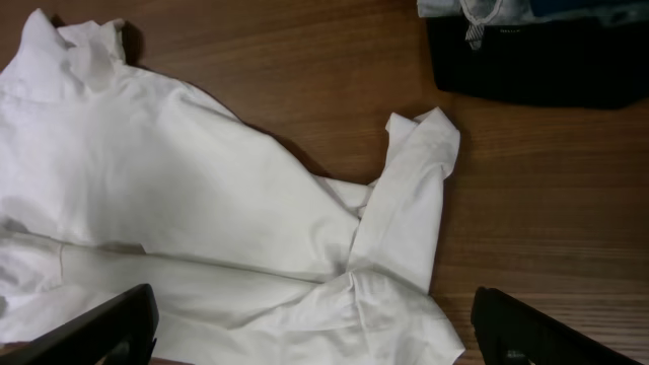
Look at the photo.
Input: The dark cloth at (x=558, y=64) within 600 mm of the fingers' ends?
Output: Yep
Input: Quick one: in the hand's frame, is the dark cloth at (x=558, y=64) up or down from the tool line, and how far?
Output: Up 48 mm
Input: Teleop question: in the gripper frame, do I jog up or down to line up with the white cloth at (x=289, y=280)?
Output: Down
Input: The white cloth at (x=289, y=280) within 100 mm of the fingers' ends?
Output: Nope
